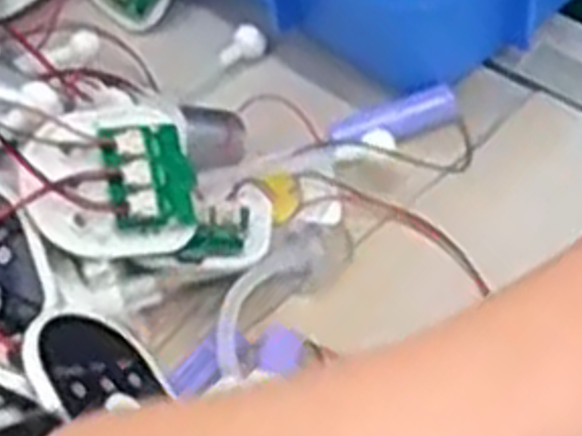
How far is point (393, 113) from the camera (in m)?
0.533
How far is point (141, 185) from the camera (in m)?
0.470
